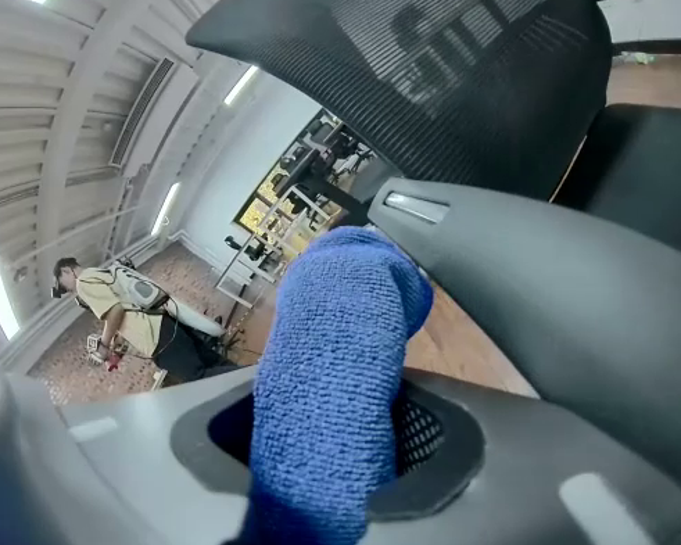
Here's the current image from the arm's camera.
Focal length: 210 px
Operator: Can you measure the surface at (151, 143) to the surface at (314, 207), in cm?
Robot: Approximately 245.1 centimeters.
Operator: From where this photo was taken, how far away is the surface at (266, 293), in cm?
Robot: Approximately 327.1 centimeters.
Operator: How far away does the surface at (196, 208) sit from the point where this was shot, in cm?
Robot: Approximately 426.4 centimeters.
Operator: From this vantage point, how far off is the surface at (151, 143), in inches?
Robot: Approximately 73.4 inches.
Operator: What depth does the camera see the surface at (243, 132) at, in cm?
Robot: Approximately 364.8 centimeters.
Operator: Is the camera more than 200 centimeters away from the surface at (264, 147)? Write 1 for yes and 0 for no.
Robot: 1
